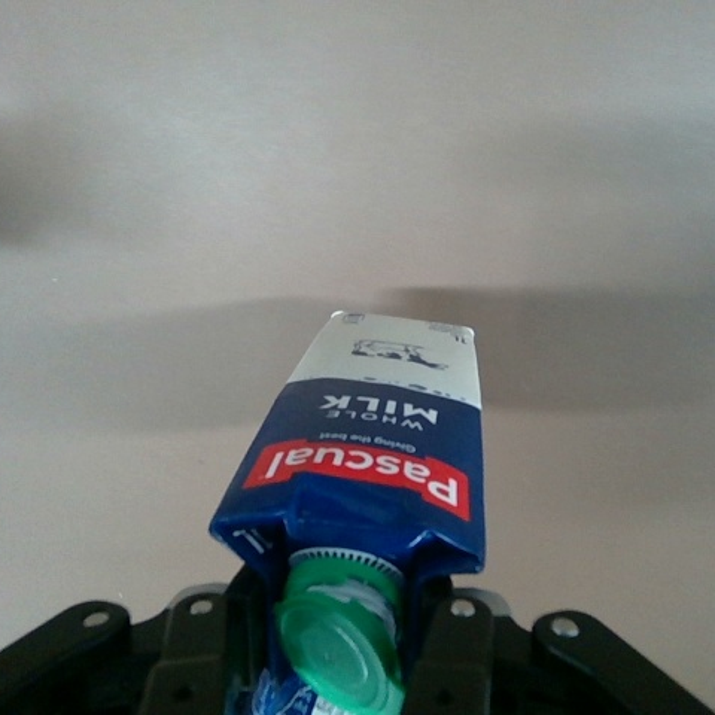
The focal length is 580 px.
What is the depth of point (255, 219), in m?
0.363
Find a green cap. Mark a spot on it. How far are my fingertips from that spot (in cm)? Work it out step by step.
Where the fingertips would meet: at (351, 582), depth ≈ 16.4 cm
Green cap: at (338, 644), depth ≈ 11.9 cm
Ahead = object depth − fingertip depth = 11.9 − 16.4 = -4.5 cm
Right of the fingertips ≈ 0.0 cm
Down from the fingertips ≈ -0.4 cm
Distance = √(ahead² + right² + down²) = √((-4.5)² + 0.0² + (-0.4)²) = 4.5 cm
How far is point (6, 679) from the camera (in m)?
0.092
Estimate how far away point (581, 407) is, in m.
0.394
